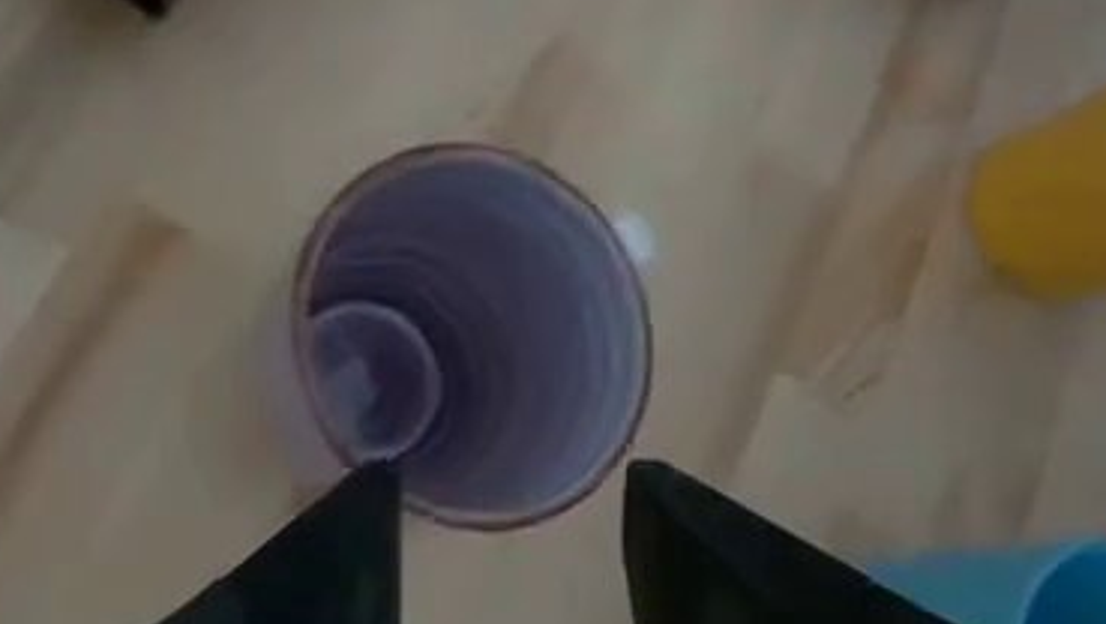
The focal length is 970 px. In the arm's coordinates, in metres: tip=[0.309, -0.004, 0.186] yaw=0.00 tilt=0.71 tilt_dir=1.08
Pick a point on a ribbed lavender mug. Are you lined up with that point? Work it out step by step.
Ribbed lavender mug: at (457, 340)
Spot straight below the gripper: (231, 571)
Offset right in the picture ≈ 0.056 m
Offset up in the picture ≈ 0.067 m
Picture right, in the arm's axes = (cos(yaw), sin(yaw)) = (cos(0.00), sin(0.00)) = (1.000, 0.000)
Picture up, in the arm's axes = (-sin(yaw), cos(yaw)) = (0.000, 1.000)
Move = offset right · picture right + offset up · picture up = 0.056 · (1.000, 0.000) + 0.067 · (0.000, 1.000) = (0.056, 0.067) m
Goal = tip + move = (0.309, -0.004) + (0.056, 0.067) = (0.365, 0.063) m
Distance to move = √(0.056² + 0.067²) = 0.087 m
Lined up (within 0.02 m)? 0.087 ≥ 0.02, so no
